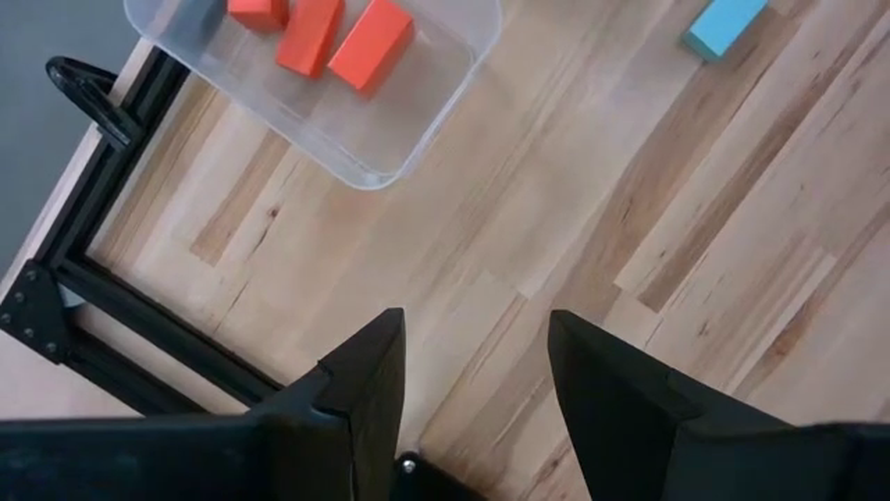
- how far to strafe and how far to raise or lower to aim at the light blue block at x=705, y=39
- Right: 17.1 centimeters and up: 9.0 centimeters.
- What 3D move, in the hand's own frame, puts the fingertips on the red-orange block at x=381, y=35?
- Left: 5.6 centimeters, up: 9.1 centimeters and forward: 23.9 centimeters.
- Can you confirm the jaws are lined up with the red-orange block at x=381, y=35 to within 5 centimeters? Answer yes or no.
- No.
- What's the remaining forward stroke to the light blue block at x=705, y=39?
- 25.2 centimeters.
